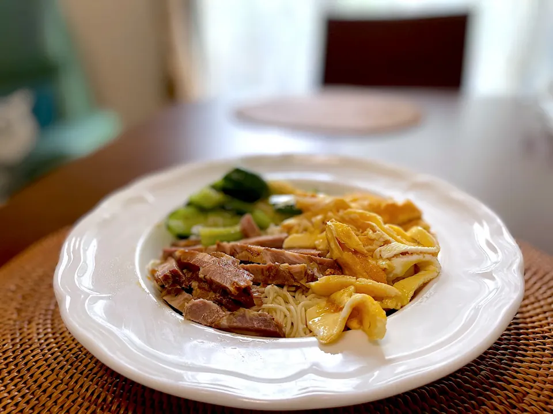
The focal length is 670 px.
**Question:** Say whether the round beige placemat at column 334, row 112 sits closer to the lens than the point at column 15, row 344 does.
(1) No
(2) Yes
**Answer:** 1

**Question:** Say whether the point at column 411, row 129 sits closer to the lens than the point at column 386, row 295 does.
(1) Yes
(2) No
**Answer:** 2

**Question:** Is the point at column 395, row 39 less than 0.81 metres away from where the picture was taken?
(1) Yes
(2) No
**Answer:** 2

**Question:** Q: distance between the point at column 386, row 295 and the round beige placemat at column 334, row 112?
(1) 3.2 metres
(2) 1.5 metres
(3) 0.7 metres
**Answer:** 3

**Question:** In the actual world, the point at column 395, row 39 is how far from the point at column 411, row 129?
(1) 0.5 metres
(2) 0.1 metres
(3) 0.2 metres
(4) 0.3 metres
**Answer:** 1

